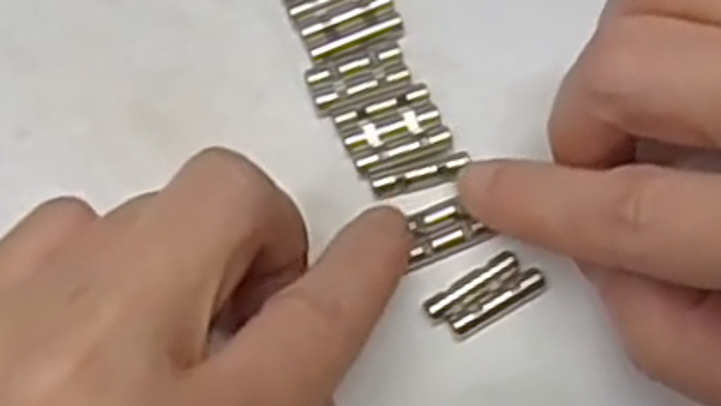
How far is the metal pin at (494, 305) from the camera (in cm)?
21.2
